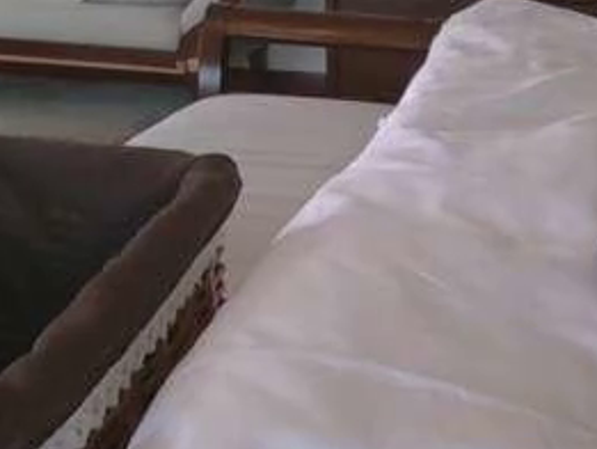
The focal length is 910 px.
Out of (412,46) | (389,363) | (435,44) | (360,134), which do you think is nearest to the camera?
(389,363)

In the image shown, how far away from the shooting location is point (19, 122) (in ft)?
10.014

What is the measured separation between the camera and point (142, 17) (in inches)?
114.59

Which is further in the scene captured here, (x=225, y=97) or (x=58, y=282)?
(x=225, y=97)

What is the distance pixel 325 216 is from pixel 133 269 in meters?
0.158

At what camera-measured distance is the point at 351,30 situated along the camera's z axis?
65.11 inches

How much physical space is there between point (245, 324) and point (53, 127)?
108.41 inches

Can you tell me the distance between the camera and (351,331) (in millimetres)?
382

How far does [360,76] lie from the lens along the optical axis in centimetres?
305.5

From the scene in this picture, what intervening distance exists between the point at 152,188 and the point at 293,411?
275 millimetres

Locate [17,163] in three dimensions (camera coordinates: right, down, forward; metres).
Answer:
(-0.165, -0.034, 0.587)

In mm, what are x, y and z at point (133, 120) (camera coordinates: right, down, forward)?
(-512, -326, 3096)

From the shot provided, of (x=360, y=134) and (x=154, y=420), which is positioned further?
(x=360, y=134)

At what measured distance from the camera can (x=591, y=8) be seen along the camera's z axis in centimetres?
280.9

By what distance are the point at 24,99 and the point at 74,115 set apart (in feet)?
0.880

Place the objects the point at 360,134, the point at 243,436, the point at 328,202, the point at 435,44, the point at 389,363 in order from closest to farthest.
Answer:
the point at 243,436
the point at 389,363
the point at 328,202
the point at 435,44
the point at 360,134

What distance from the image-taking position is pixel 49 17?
2.968 metres

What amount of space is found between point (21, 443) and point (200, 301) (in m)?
0.205

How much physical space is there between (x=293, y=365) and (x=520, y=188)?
1.025ft

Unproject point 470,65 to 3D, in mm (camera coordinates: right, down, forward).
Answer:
(193, -179, 1024)

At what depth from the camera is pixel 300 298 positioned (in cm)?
41.1

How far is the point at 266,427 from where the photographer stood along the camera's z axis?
1.026 ft
